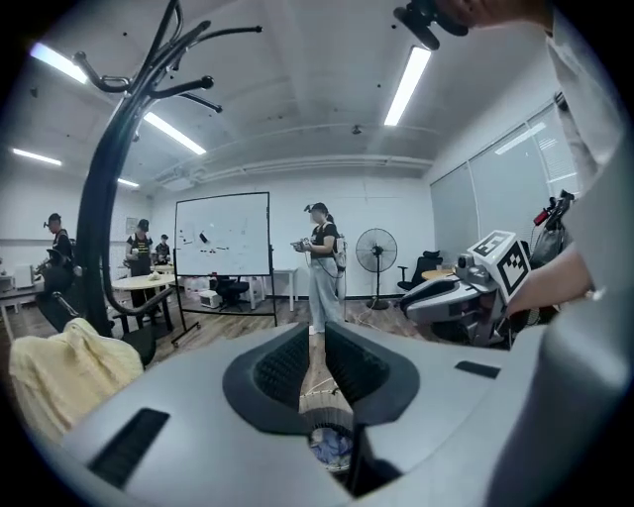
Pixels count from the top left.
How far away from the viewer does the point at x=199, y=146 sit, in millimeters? 1780 millimeters.
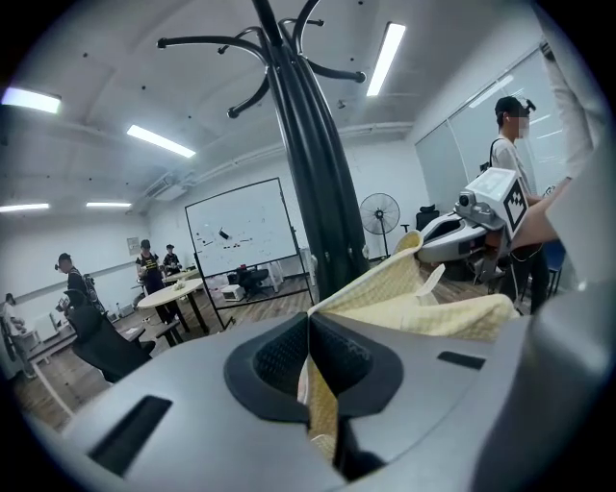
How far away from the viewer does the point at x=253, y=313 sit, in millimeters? 2088 millimeters.
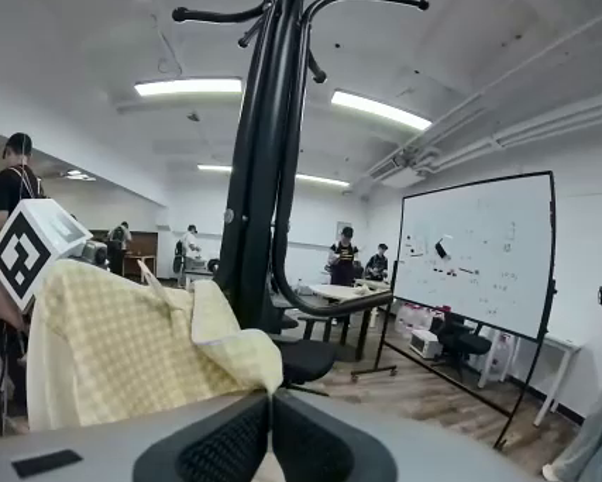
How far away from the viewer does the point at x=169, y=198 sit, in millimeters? 5250 millimeters.
